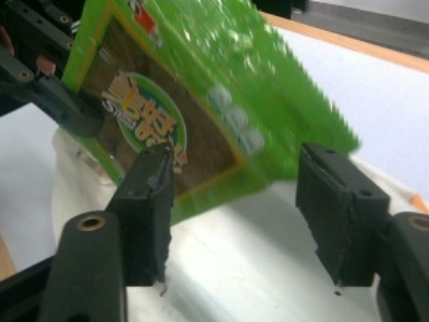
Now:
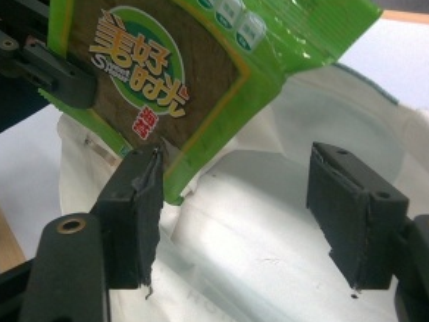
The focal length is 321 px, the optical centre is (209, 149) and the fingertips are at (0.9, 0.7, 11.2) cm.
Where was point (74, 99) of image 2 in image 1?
[79, 130]
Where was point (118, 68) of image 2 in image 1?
[126, 116]
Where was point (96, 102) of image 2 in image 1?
[100, 134]
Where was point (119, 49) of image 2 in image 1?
[130, 103]
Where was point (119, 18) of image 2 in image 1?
[135, 82]
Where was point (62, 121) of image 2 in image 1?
[58, 134]
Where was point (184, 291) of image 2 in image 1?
[158, 305]
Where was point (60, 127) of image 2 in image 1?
[56, 139]
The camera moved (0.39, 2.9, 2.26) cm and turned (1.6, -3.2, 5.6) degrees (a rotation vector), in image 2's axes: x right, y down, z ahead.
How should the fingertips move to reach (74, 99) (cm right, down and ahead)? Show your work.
Match in image 1: (79, 130)
Lens distortion: small
With the camera's turn undone = (79, 130) rotated by (-1.6, 3.2, -5.6) degrees = (99, 151)
Parallax in y = 151 − 99 = 52 px
Pixels from centre = 151 − 149 = 2 px
Depth = (focal length × move down − pixels from centre × move ahead) / parallax = (321 × 2.9 − 2 × 2.26) / 52 = (930.9 − 4.52) / 52 = 926.38 / 52 = 17.8 cm
Right of the camera = (x − centre x) × depth / focal length = (74 − 209) × 17.8 / 321 = -7.5 cm
Down from the camera = (y − centre y) × depth / focal length = (99 − 149) × 17.8 / 321 = -2.8 cm
From the fingertips = (right, down, depth) − fingertips = (-7.5, -2.8, 17.8) − (0.9, 0.7, 11.2) = (-8.4, -3.5, 6.6) cm
Between the fingers? no
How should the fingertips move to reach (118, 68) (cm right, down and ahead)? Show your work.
Match in image 1: (126, 116)
Lens distortion: small
With the camera's turn undone = (126, 116) rotated by (-1.6, 3.2, -5.6) degrees = (143, 133)
Parallax in y = 133 − 68 = 65 px
Pixels from centre = 133 − 149 = -16 px
Depth = (focal length × move down − pixels from centre × move ahead) / parallax = (321 × 2.9 − (-16) × 2.26) / 65 = (930.9 − (-36.16)) / 65 = 967.06 / 65 = 14.9 cm
Right of the camera = (x − centre x) × depth / focal length = (118 − 209) × 14.9 / 321 = -4.2 cm
Down from the camera = (y − centre y) × depth / focal length = (68 − 149) × 14.9 / 321 = -3.8 cm
From the fingertips = (right, down, depth) − fingertips = (-4.2, -3.8, 14.9) − (0.9, 0.7, 11.2) = (-5.1, -4.5, 3.7) cm
Between the fingers? no
